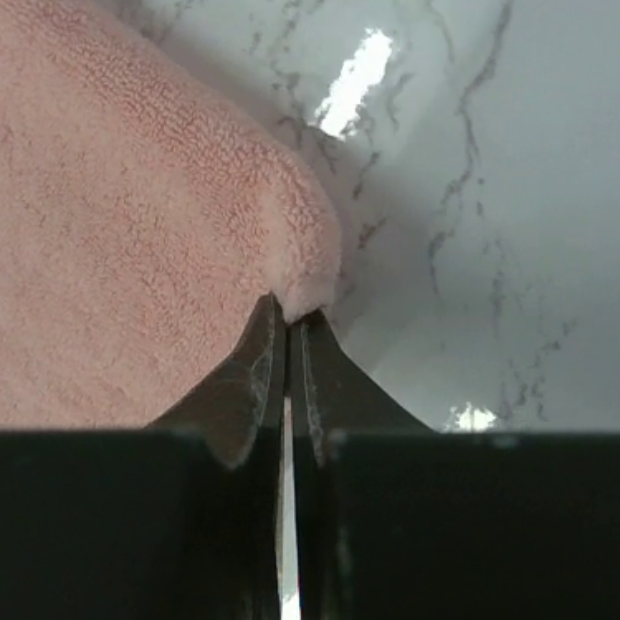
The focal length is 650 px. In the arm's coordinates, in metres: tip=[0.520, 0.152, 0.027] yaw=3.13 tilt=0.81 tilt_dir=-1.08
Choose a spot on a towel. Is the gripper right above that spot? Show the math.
Towel: at (33, 230)
Where the gripper would land: (313, 300)
Offset right in the picture ≈ -0.087 m
Offset up in the picture ≈ 0.012 m
Picture right, in the arm's axes = (cos(yaw), sin(yaw)) = (cos(3.13), sin(3.13)) = (-1.000, 0.012)
Picture up, in the arm's axes = (-sin(yaw), cos(yaw)) = (-0.012, -1.000)
Move = offset right × picture right + offset up × picture up = -0.087 × (-1.000, 0.012) + 0.012 × (-0.012, -1.000) = (0.087, -0.013) m
Target = tip + move = (0.520, 0.152) + (0.087, -0.013) = (0.607, 0.139) m
Distance to move = √(0.087² + (-0.013)²) = 0.088 m
Lined up (within 0.02 m)? 0.088 ≥ 0.02, so no
